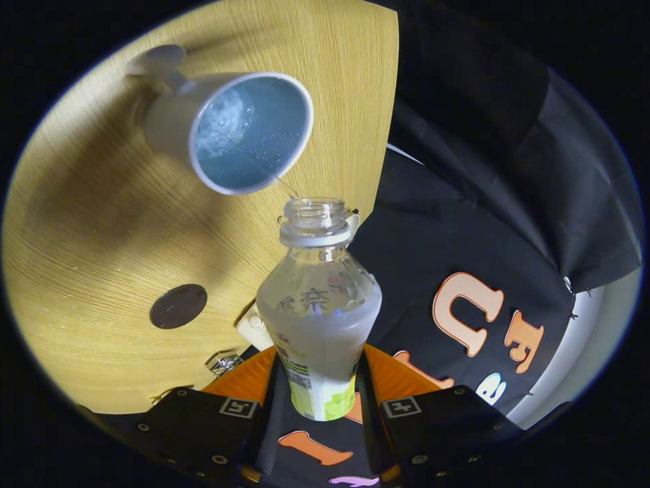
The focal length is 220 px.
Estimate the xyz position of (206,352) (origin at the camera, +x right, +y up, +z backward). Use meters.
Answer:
(-0.313, -0.324, -0.460)

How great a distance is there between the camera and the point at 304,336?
0.081m

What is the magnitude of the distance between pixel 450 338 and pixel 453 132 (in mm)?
969

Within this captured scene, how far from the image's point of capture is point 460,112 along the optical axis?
665mm

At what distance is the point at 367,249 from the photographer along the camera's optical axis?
80.5 centimetres

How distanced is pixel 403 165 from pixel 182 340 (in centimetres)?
120.8

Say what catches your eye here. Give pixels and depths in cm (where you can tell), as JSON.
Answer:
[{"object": "bottle", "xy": [318, 305], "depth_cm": 8.2}, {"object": "cup", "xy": [235, 129]}, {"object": "wooden table", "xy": [87, 224]}, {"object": "thin stream", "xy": [285, 185]}, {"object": "dark round coaster", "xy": [179, 306], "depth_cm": 26.4}, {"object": "small white disc", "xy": [156, 59]}]

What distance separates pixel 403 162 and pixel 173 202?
1140 millimetres

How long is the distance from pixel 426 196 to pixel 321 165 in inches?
30.69

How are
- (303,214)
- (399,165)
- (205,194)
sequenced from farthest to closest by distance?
(399,165), (205,194), (303,214)

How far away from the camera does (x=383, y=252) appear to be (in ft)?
2.622

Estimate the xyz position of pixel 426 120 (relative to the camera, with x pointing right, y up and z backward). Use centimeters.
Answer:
(45.5, 64.2, -77.8)

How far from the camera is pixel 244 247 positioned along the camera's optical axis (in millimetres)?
324

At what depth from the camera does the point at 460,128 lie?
716 millimetres

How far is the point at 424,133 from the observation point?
825 millimetres

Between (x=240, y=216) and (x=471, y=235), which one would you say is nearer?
(x=240, y=216)

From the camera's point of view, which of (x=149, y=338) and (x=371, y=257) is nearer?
(x=149, y=338)

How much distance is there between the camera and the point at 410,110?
78.1 centimetres
